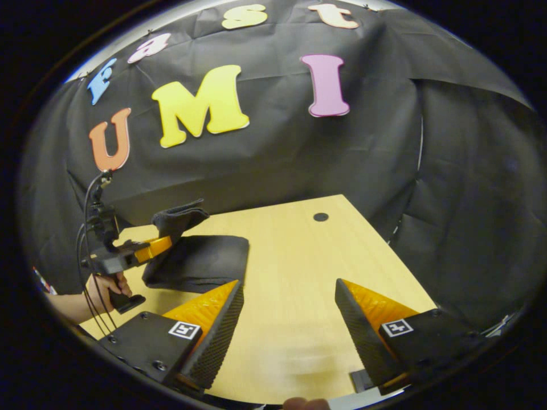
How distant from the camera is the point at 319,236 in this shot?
49.4 centimetres

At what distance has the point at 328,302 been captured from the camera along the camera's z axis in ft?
0.973

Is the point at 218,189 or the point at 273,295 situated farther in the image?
the point at 218,189

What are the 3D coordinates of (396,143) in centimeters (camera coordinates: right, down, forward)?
(49.4, -29.4, 58.1)

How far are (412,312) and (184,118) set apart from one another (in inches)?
26.89

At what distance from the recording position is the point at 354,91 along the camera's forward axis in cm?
48.2

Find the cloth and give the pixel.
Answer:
(179, 215)

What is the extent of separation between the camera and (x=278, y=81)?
45.4cm

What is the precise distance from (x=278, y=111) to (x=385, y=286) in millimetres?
609

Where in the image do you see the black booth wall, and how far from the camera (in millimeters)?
(292,159), 604 millimeters

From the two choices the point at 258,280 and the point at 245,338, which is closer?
the point at 245,338

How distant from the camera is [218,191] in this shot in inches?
24.88

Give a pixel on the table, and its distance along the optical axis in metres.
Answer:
(292,273), 0.388 metres

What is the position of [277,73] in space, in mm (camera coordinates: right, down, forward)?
(2, -478, 439)

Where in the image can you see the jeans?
(201, 258)

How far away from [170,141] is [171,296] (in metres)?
0.528

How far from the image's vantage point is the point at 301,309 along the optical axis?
0.293m

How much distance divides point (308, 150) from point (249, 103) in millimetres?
268

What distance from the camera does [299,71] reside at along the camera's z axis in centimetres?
43.7

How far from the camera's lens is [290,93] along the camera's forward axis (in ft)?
1.563

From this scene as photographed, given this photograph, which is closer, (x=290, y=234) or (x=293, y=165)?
(x=290, y=234)
